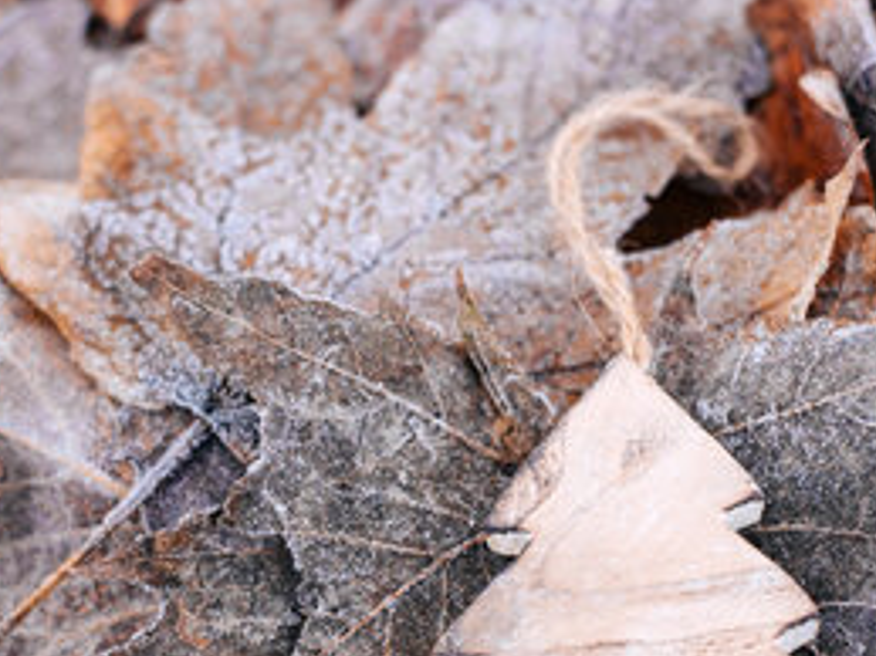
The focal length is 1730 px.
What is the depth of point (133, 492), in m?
0.258
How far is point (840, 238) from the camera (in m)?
0.262
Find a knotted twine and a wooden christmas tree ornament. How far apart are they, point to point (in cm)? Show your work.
Knotted twine: pixel (688, 153), depth: about 29.0 cm
Wooden christmas tree ornament: pixel (630, 579), depth: about 22.4 cm
Offset in the image plane: about 7.1 cm
Depth offset = 29.0 - 22.4 = 6.6 cm
Straight-line distance = sqrt(offset in the image plane^2 + depth offset^2) = sqrt(7.1^2 + 6.6^2) = 9.7 cm
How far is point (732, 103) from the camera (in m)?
0.300
